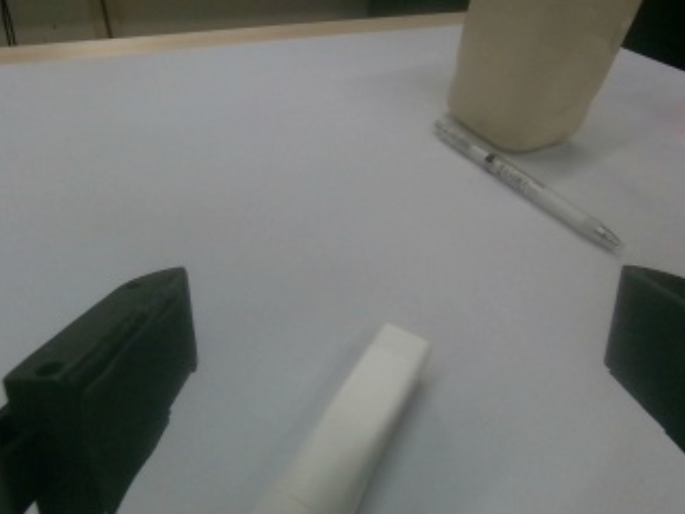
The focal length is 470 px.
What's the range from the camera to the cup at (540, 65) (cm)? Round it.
approximately 27 centimeters
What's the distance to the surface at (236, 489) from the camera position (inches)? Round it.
approximately 6 inches
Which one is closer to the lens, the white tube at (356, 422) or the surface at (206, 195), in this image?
the white tube at (356, 422)
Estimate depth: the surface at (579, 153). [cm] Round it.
approximately 33 centimeters
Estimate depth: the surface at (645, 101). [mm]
approximately 427 millimeters
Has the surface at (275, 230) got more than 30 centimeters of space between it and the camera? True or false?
false
